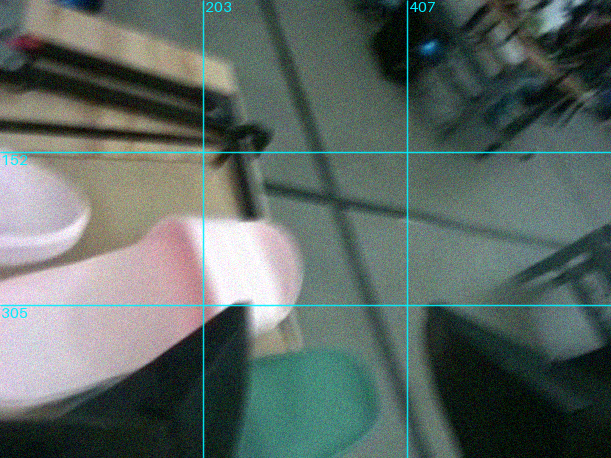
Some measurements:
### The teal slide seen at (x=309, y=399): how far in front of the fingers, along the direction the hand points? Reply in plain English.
Ignoring sideways offset, the teal slide seen at (x=309, y=399) is ahead of the fingertips along the approach axis by 17.1 cm.

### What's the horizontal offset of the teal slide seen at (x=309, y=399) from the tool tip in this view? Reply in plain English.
The sideways correction needed to align the end effector with the teal slide seen at (x=309, y=399) is 1.0 cm left.

